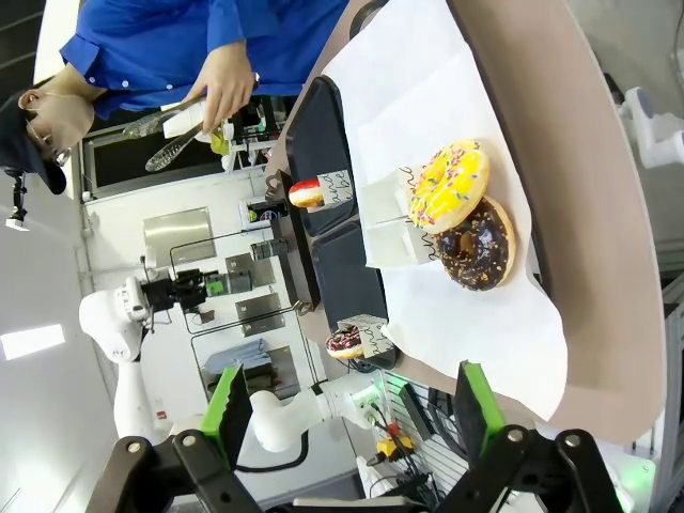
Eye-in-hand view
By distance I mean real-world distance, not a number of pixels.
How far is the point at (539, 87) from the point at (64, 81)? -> 776 mm
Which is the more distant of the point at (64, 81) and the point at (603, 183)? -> the point at (64, 81)
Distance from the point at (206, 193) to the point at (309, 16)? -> 2791 mm
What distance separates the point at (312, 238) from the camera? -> 870 mm
